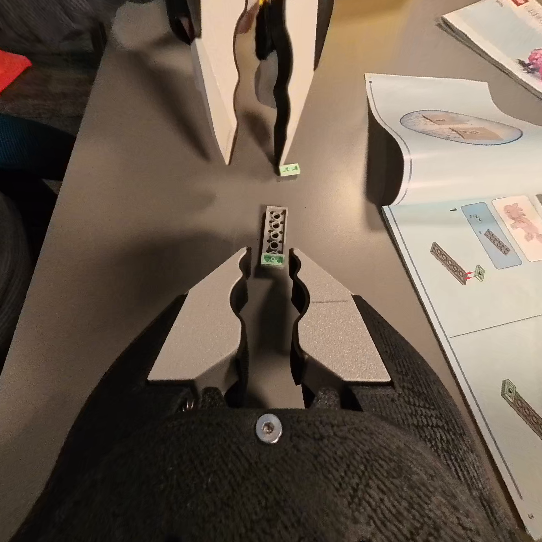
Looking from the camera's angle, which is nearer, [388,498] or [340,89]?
[388,498]

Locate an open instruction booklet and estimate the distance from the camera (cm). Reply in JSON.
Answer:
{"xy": [469, 234], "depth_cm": 17.2}

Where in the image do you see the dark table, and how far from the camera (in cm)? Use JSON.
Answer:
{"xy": [146, 234], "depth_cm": 16.5}

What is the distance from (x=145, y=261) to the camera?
0.158 metres

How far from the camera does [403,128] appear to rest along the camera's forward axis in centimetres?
18.3

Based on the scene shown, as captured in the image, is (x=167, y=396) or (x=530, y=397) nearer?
(x=167, y=396)

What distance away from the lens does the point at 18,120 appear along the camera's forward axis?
0.321 meters

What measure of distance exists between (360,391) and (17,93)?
199.8 centimetres

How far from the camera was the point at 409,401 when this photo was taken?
0.058m

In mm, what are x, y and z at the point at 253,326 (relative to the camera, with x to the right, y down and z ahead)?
(-11, 35, 146)

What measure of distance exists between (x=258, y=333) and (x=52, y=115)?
1693 millimetres

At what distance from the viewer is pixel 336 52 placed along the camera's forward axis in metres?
0.243

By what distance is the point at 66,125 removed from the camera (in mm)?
1126

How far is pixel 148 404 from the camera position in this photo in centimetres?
5.8

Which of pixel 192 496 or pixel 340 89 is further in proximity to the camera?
pixel 340 89

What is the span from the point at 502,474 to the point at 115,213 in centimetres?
28.9

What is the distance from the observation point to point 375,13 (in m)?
0.270

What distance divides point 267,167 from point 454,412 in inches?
7.32

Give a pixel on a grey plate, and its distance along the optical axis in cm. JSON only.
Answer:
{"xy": [275, 228], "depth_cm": 16.5}

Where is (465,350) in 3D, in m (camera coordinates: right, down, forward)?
(0.123, 0.050, 0.144)
